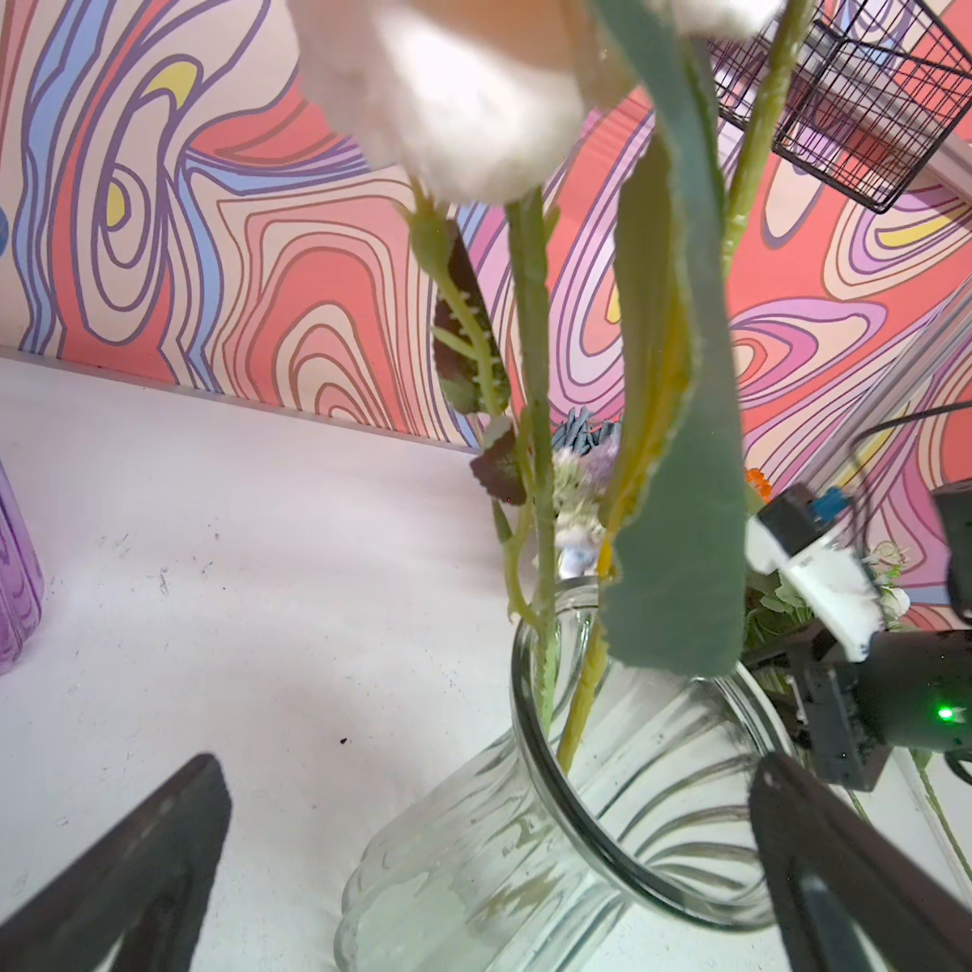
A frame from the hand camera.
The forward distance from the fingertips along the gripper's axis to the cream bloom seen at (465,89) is 12 millimeters.
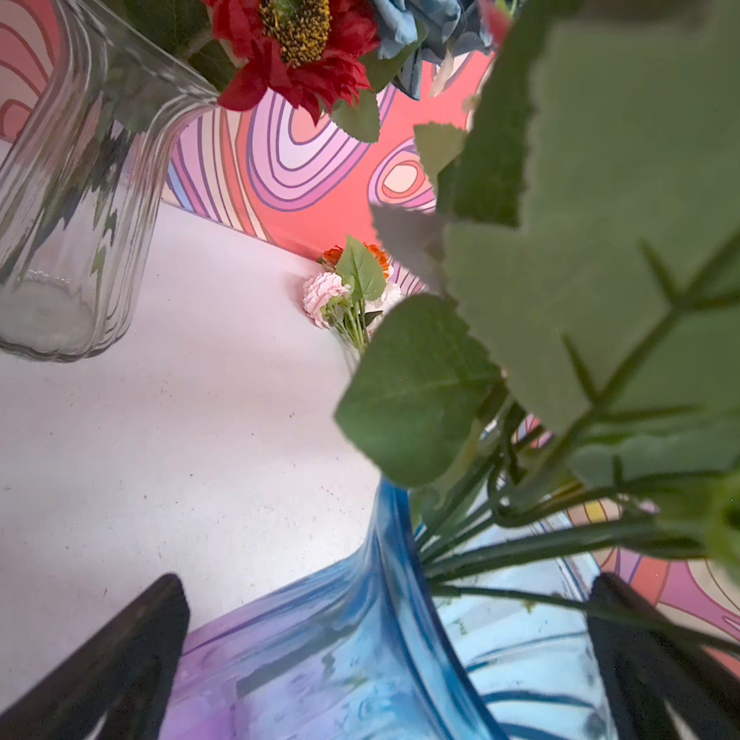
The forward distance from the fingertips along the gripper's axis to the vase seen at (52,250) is 188 millimeters.
